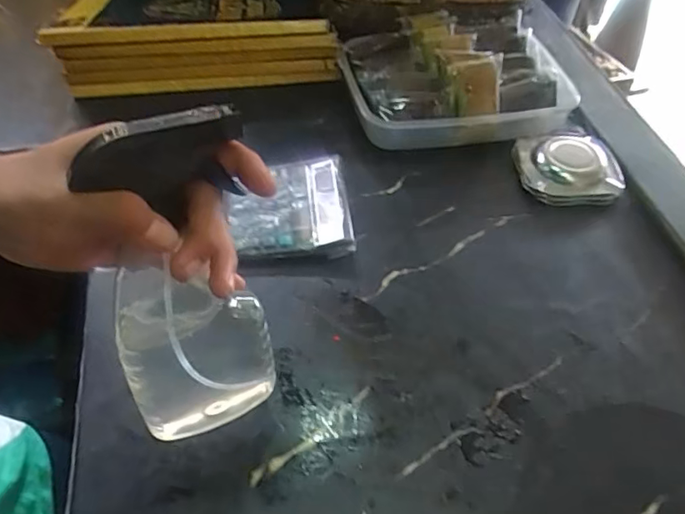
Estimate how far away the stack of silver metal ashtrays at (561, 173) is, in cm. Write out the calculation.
Endpoints: (515, 171), (620, 167)
Actual span ≈ 12.0 cm
Apparent span = √((620 - 515)² + (171 - 167)²) = 105 px
Focal length ≈ 550 px
Depth = focal length × actual span / apparent span = 550 × 12.0 / 105 = 62.9 cm
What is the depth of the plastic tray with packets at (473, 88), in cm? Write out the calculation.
Endpoints: (347, 90), (561, 67)
Actual span ≈ 26.9 cm
Apparent span = √((561 - 347)² + (90 - 67)²) = 215 px
Depth = focal length × actual span / apparent span = 550 × 26.9 / 215 = 68.8 cm
